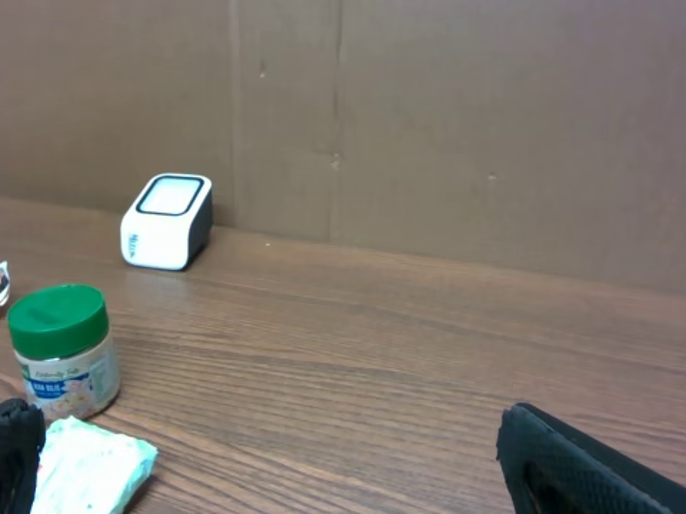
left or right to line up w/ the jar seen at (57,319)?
Left.
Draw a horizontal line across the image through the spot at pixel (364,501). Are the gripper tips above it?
Yes.
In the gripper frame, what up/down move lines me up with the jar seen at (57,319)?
Down: 10.2 cm.
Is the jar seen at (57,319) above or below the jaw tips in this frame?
Above.
